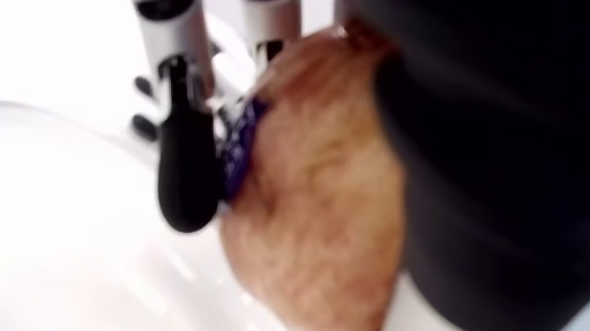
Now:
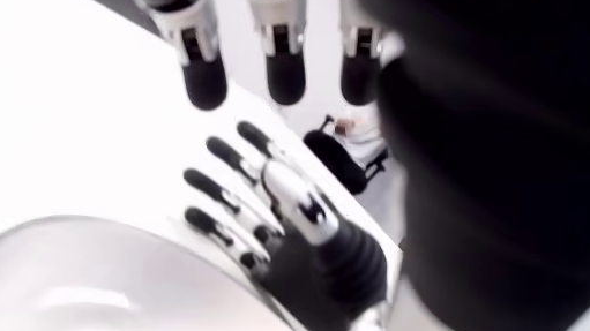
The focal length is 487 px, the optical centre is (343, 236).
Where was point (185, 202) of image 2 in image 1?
[130, 111]
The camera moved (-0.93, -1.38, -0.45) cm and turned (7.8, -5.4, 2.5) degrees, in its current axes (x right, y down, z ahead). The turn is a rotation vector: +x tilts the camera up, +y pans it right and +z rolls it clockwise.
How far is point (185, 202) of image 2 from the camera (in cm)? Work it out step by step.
Match in image 1: (130, 111)
Lens distortion: too large to triangulate
Depth by eye ≈ 30.9 cm
